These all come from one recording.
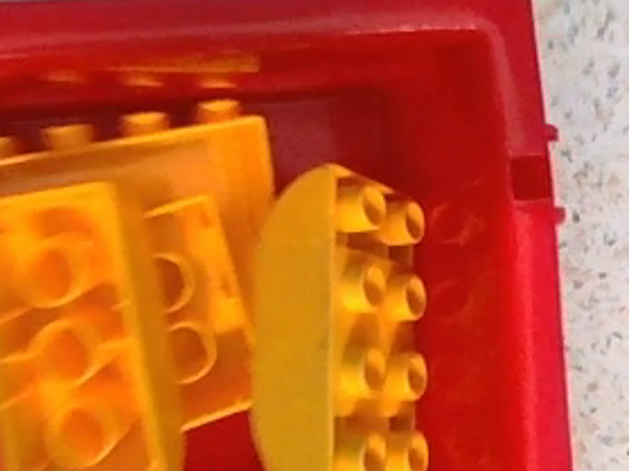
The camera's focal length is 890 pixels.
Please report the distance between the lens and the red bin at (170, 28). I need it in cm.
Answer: 13.9 cm
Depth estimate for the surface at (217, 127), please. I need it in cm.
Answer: 18.3 cm
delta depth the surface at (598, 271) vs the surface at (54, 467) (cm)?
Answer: 6.0 cm
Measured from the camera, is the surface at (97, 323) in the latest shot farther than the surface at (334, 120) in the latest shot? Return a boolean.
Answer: false
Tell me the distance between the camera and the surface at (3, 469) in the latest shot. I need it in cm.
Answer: 17.6 cm
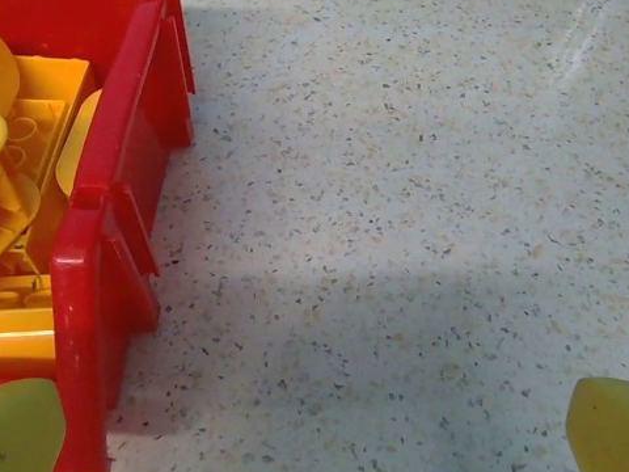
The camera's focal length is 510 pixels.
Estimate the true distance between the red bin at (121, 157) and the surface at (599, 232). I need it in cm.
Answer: 20.1 cm
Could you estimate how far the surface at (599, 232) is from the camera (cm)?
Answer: 22.8 cm
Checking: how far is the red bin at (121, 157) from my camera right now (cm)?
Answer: 13.6 cm
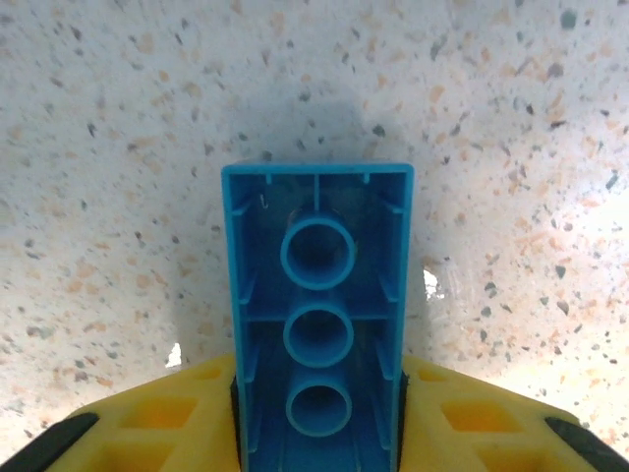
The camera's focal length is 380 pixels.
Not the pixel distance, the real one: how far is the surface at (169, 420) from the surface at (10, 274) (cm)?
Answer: 5.4 cm
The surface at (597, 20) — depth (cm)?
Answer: 8.2 cm
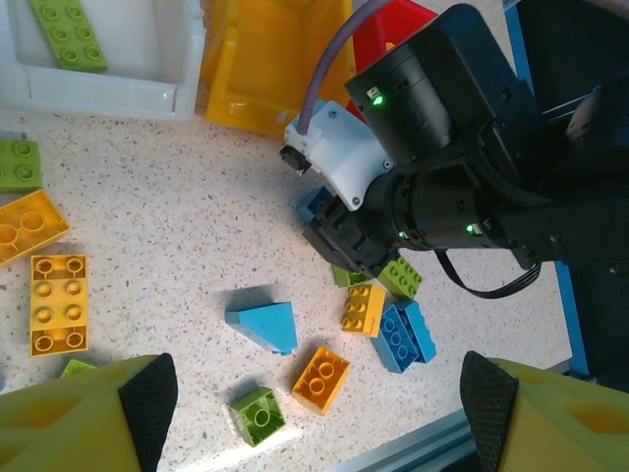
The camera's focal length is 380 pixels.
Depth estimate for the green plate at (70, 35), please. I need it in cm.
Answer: 28.1 cm
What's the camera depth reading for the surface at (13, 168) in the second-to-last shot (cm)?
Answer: 8.3 cm
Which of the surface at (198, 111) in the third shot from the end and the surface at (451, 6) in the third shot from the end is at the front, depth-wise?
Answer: the surface at (198, 111) in the third shot from the end
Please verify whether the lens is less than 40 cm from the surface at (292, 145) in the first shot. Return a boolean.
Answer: true
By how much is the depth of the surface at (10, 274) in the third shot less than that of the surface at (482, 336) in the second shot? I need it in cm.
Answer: 10.9 cm
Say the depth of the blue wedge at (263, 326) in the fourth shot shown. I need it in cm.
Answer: 30.5 cm
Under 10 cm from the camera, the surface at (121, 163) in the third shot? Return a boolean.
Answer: true
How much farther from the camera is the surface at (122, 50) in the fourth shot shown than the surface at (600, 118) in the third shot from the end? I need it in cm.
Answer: 4.2 cm
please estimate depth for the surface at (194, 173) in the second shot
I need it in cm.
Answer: 23.1 cm
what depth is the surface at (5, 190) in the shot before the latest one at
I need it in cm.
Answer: 8.4 cm
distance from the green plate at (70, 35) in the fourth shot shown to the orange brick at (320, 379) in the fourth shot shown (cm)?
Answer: 33.7 cm
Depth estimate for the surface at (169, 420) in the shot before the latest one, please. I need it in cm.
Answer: 7.0 cm
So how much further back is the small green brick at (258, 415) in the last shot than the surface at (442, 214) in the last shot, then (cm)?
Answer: 9.0 cm
